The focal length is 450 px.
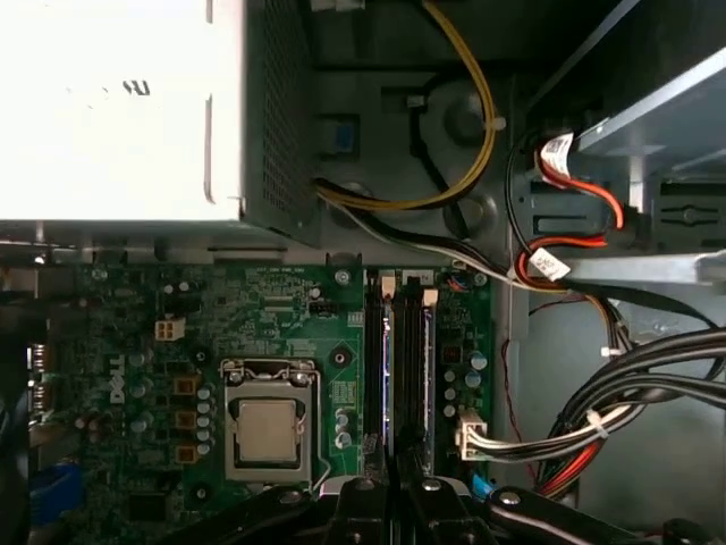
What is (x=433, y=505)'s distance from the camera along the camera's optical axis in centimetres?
9.3

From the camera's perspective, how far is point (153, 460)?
0.24 meters

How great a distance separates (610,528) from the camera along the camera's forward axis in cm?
8.5

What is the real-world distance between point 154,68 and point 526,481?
24.2cm

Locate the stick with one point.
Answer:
(390,376)

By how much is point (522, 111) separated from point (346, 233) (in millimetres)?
115

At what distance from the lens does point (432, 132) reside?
24.7 centimetres

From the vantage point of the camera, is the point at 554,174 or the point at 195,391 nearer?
the point at 554,174

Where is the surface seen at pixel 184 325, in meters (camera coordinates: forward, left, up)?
(0.242, 0.095, -0.025)

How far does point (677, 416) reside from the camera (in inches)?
10.28

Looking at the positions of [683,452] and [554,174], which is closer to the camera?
[554,174]

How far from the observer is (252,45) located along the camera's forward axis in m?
0.10

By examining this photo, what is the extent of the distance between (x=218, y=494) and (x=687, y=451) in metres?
0.27

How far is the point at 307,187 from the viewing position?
0.659ft

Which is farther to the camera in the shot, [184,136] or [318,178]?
[318,178]

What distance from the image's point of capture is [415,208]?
218 millimetres

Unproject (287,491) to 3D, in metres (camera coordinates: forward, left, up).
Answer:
(0.101, 0.017, -0.048)

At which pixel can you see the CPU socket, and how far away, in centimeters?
(269,432), 23.6 centimeters

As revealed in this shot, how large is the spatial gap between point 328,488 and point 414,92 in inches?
8.28
